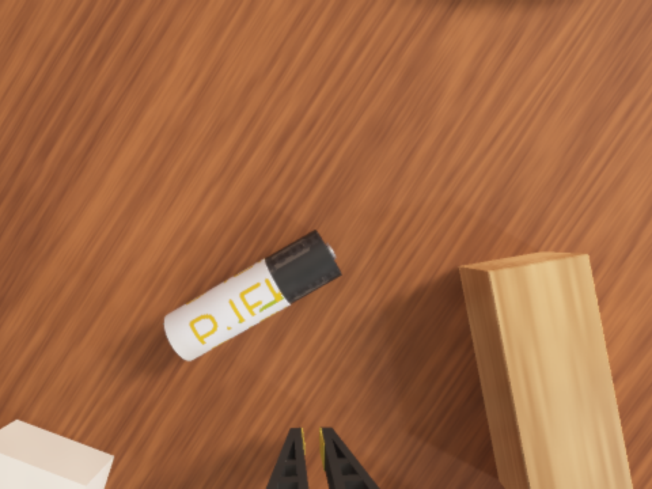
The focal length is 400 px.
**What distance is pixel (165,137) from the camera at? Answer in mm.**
roughly 167 mm

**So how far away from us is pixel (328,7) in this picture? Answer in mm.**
roughly 169 mm

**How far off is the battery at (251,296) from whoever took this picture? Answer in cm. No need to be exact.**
roughly 15 cm

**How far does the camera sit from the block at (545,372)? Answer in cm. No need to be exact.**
roughly 14 cm

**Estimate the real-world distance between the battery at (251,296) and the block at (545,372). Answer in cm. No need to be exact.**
roughly 10 cm

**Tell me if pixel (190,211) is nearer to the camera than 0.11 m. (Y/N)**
N

